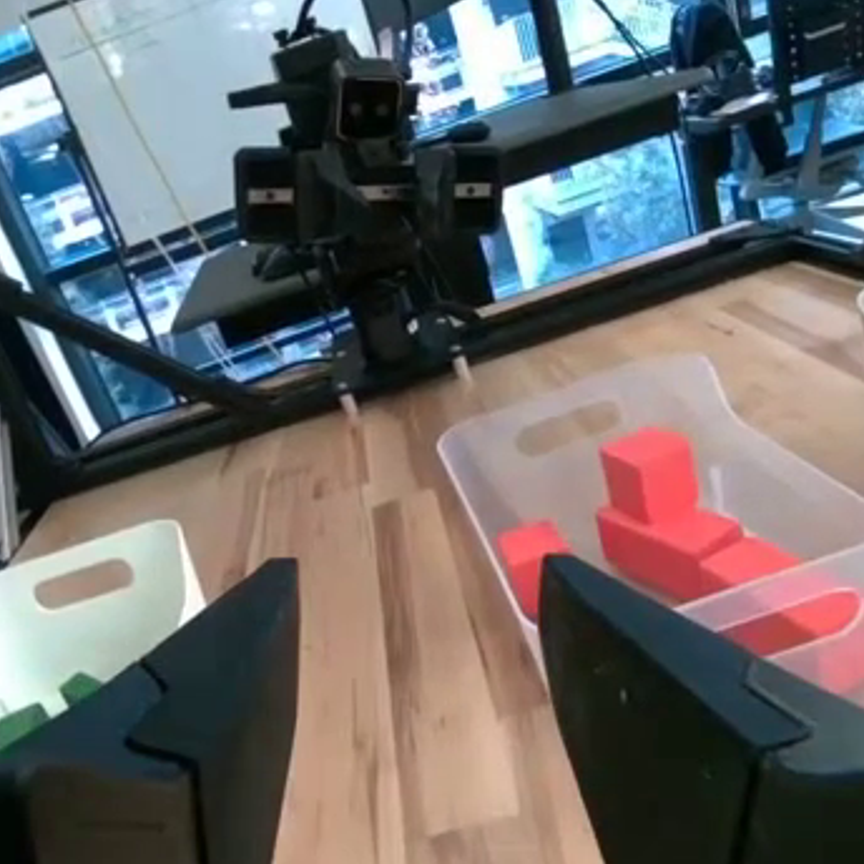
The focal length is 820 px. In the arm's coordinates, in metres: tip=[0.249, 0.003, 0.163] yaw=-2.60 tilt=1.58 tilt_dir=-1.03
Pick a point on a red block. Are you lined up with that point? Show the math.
Red block: pixel (656, 551)
Going straight down, the gripper lands: below the image
Gap right in the image ≈ 0.084 m
Gap up in the image ≈ 0.225 m
Image right, in the arm's axes = (cos(yaw), sin(yaw)) = (cos(-2.60), sin(-2.60)) = (-0.857, -0.516)
Image up, in the arm's axes = (-sin(yaw), cos(yaw)) = (0.516, -0.857)
Move = gap right × image right + gap up × image up = 0.084 × (-0.857, -0.516) + 0.225 × (0.516, -0.857) = (0.044, -0.236) m
Goal = tip + move = (0.249, 0.003) + (0.044, -0.236) = (0.293, -0.233) m
Distance to move = √(0.044² + (-0.236)²) = 0.240 m
Lined up (within 0.02 m)? 0.240 ≥ 0.02, so no
